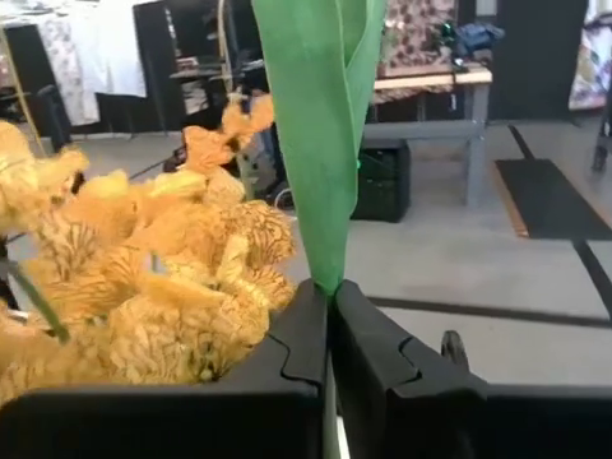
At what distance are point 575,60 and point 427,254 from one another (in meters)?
2.70

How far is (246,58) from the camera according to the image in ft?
8.79

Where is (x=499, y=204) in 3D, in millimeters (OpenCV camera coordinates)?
(1231, -158, 2679)

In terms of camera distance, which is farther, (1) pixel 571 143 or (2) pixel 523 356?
(1) pixel 571 143

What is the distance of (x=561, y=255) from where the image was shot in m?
2.08

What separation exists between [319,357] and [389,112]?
9.790 feet

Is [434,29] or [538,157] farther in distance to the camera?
[538,157]

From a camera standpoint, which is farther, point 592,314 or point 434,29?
point 434,29

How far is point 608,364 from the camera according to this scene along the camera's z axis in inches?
56.50

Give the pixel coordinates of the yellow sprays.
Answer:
[131,293]

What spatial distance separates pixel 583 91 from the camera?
3716 mm

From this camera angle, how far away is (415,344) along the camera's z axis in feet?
0.23

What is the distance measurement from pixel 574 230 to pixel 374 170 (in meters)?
1.14

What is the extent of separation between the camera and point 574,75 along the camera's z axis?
3.67 m

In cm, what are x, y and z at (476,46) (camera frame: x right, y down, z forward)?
(116.1, -125.3, 285.8)

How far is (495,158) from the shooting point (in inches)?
136.83

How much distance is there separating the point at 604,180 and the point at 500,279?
1564 mm

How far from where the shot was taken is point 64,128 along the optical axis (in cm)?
265.0
